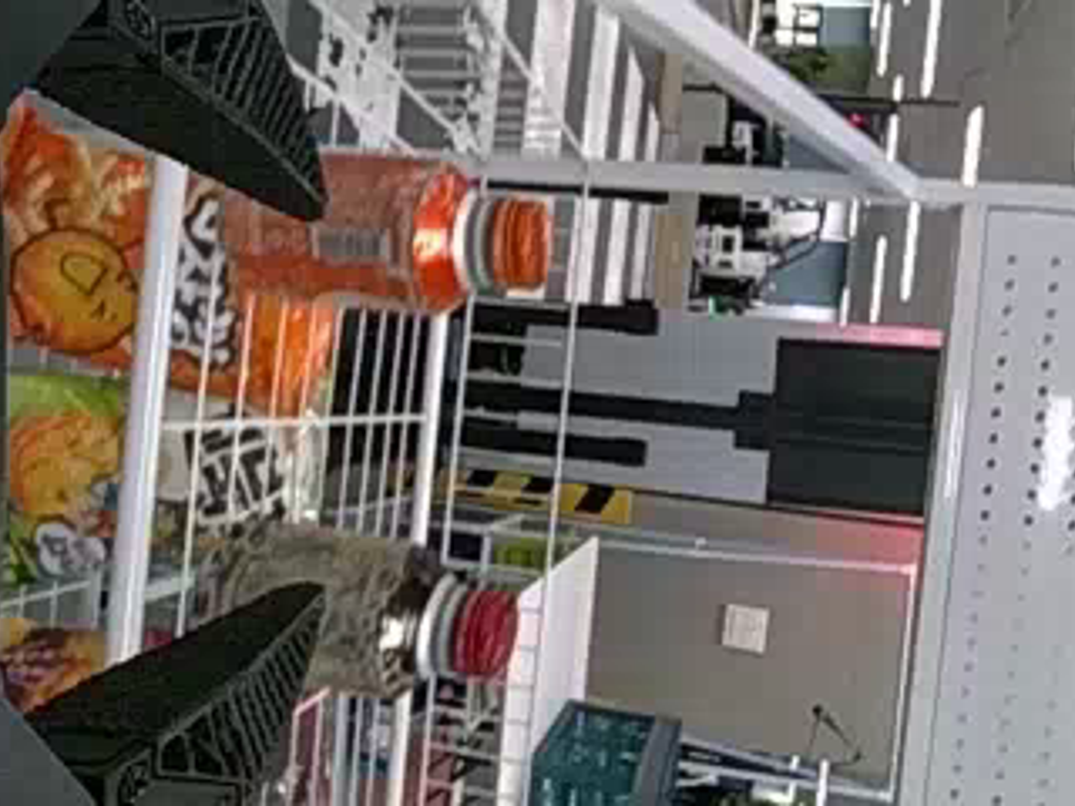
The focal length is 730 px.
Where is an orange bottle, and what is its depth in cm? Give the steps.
Location: (418, 243)
Endpoints: (225, 211), (549, 251)
Apparent size = sqrt((549 - 225)^2 + (251 - 211)^2) = 326 px
Physical size ≈ 13.4 cm
Distance = focal length * physical size / apparent size = 730 * 13.4 / 326 = 30.0 cm
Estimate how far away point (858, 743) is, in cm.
198.3
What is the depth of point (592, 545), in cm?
168.7
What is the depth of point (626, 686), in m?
2.166
